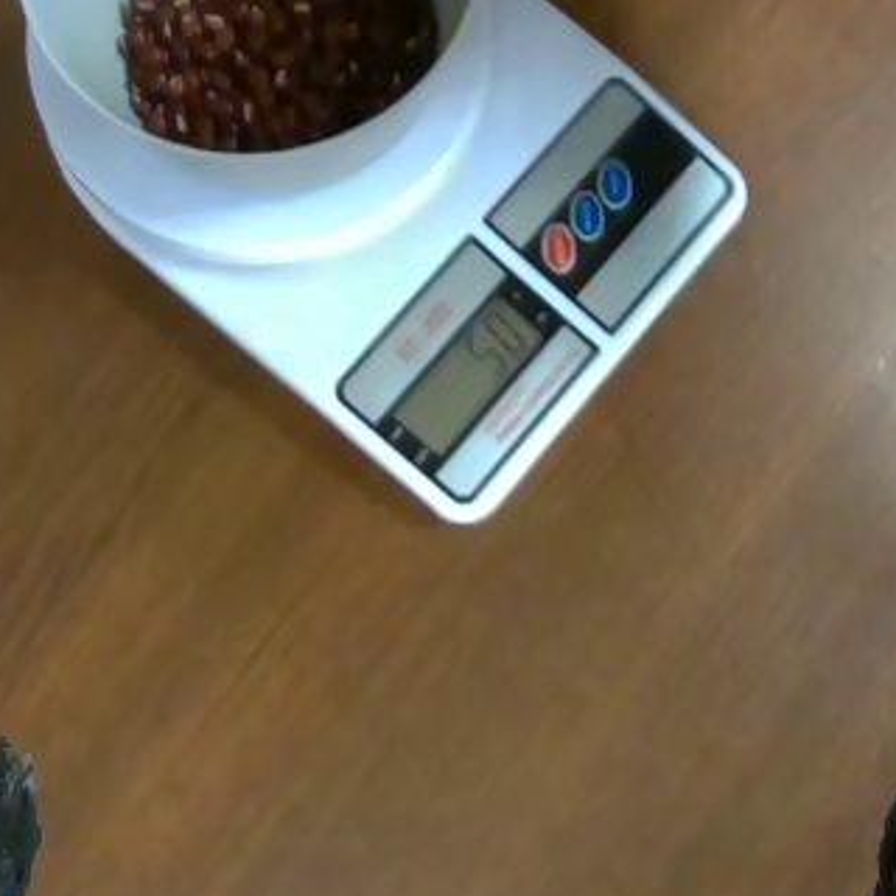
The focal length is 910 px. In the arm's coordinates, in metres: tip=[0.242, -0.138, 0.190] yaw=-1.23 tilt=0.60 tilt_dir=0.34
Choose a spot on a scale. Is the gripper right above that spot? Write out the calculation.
Scale: at (438, 273)
Where the gripper would land: (466, 691)
Error right in the image: about -0.012 m
Error up in the image: about 0.131 m
Image right, in the arm's axes = (cos(yaw), sin(yaw)) = (cos(-1.23), sin(-1.23)) = (0.334, -0.942)
Image up, in the arm's axes = (-sin(yaw), cos(yaw)) = (0.942, 0.334)
Move = error right * image right + error up * image up = -0.012 * (0.334, -0.942) + 0.131 * (0.942, 0.334) = (0.119, 0.055) m
Goal = tip + move = (0.242, -0.138) + (0.119, 0.055) = (0.361, -0.083) m
Distance to move = sqrt(0.119^2 + 0.055^2) = 0.131 m
Lined up (within 0.02 m)? 0.131 >= 0.02, so no
